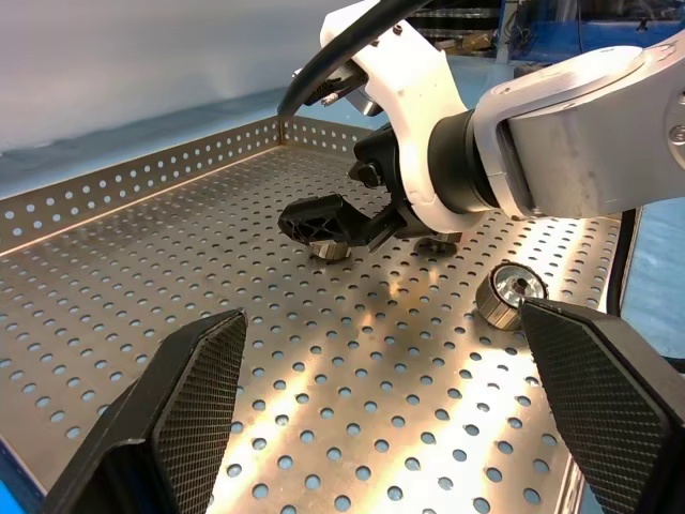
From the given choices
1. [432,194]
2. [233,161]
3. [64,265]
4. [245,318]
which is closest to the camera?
[245,318]

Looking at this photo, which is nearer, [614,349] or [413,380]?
[614,349]

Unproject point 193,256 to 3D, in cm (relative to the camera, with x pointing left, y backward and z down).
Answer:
(11.0, -31.1, -0.2)

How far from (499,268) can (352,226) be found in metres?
0.09

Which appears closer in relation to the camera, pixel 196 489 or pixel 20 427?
pixel 196 489

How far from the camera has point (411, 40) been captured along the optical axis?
195 mm

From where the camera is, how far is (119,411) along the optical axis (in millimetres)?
64

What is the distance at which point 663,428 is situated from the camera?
0.06 m

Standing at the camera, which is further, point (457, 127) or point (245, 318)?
point (457, 127)

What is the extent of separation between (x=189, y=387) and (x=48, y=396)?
0.18 m

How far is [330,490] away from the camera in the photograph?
0.549 feet

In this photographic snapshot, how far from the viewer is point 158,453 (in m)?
0.06

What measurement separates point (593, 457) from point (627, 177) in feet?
0.34

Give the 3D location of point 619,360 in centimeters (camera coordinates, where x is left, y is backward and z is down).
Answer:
(-4.6, -7.0, 1.7)

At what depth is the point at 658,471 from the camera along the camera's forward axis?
0.201ft

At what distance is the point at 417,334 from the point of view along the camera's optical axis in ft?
0.80

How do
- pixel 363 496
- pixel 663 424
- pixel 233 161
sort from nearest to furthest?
pixel 663 424 → pixel 363 496 → pixel 233 161

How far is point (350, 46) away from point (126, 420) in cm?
11.4

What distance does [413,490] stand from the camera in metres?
0.17

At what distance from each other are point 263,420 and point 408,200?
12.5 cm

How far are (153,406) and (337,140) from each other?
0.46 m

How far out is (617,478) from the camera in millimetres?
69

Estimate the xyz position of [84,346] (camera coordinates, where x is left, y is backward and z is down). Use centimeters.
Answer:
(14.3, -23.1, 4.9)
